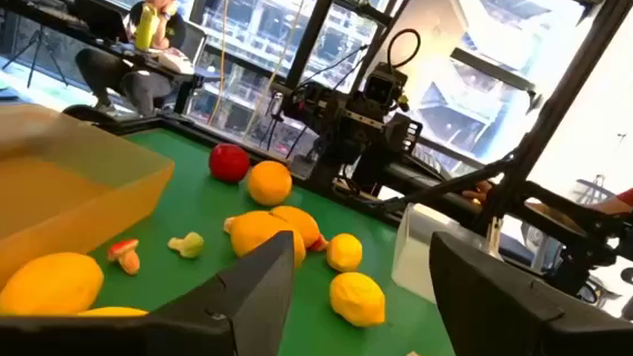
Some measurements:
What's the along-axis gap between the gripper tips and the yellow oval toy lemon at (357, 298) in inches?
=> about 8.8 in
For the yellow oval toy lemon at (357, 298), give the up-or-down offset from the gripper's boresight in the wrist image. Give it in inches.
=> down 7.4 in
